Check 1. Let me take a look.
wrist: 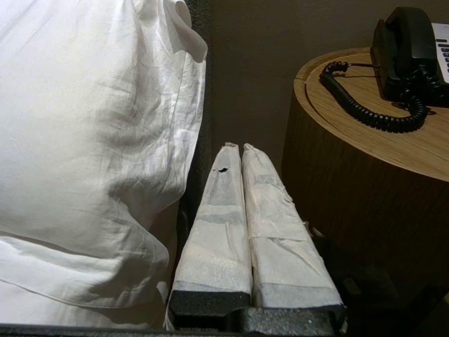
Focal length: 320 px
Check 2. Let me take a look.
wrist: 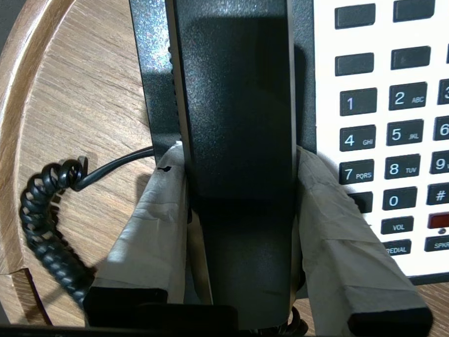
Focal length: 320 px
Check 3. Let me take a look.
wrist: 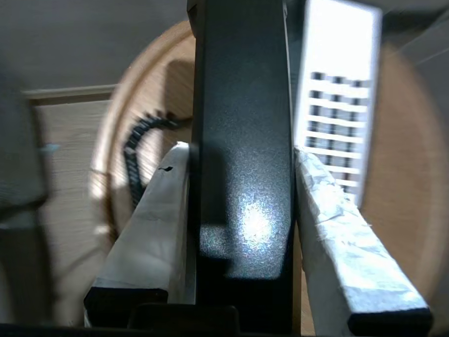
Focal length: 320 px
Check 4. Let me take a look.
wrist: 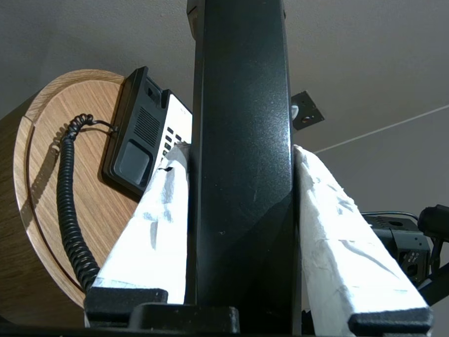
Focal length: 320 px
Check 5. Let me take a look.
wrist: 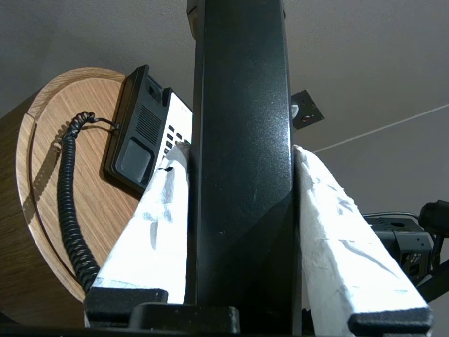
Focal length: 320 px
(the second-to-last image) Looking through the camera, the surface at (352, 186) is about 1013 mm away.
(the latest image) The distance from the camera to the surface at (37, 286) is 342 mm.
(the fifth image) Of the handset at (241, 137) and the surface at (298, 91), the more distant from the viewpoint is the surface at (298, 91).
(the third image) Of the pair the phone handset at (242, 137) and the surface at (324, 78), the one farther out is the surface at (324, 78).
